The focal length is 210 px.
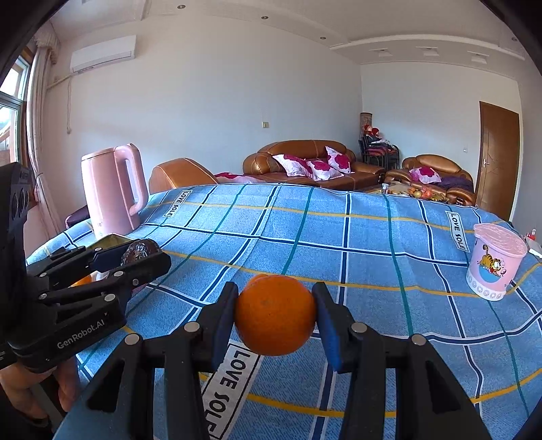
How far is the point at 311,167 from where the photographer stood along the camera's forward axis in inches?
96.15

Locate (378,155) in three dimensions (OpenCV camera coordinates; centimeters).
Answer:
(187.9, -140.0, 321.4)

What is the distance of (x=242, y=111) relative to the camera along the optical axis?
2334 millimetres

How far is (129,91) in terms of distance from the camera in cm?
144.4

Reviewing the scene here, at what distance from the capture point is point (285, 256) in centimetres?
30.2

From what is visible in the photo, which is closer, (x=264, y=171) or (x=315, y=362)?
(x=315, y=362)

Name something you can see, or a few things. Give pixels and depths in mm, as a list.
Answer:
- orange (275,313): 94 mm

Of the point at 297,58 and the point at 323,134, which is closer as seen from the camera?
the point at 297,58

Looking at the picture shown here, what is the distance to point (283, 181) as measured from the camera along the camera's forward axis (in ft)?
6.683

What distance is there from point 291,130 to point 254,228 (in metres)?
2.939

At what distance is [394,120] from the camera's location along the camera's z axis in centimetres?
317.8

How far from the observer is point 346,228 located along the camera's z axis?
1.116ft

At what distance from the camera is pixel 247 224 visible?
1.247 feet

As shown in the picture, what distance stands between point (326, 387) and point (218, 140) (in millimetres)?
2614

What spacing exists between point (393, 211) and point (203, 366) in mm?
375

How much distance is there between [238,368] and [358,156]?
14.453 ft

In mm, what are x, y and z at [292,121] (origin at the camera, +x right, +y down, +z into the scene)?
(291, -1690, 2817)

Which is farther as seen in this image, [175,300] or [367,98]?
[367,98]
